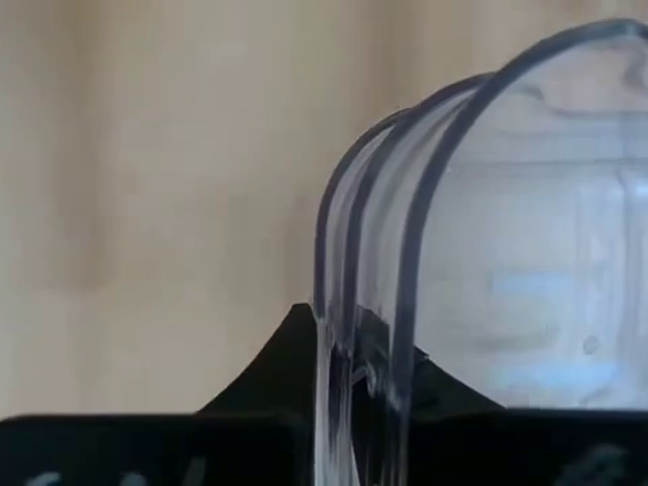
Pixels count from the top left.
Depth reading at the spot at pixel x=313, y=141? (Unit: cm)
About 20.2 cm
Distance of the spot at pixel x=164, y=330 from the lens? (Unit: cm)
About 19.3 cm
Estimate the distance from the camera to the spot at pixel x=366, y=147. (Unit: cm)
About 20.8 cm
